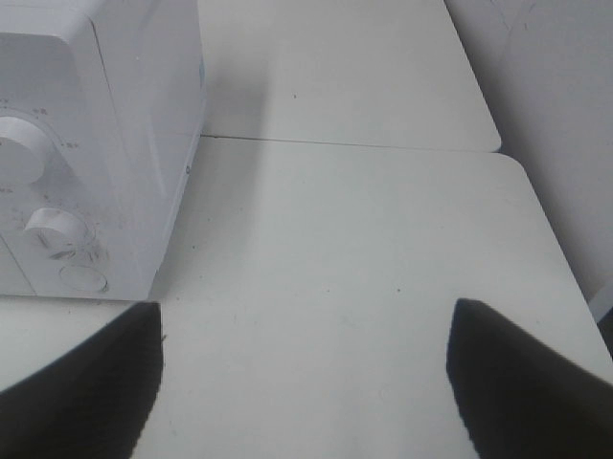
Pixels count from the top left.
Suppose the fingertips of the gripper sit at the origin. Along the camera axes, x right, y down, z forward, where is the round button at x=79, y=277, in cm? (-18.1, 2.2, 26.6)
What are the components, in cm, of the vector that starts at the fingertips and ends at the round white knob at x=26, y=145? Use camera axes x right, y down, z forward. (-15.6, -6.8, 14.9)
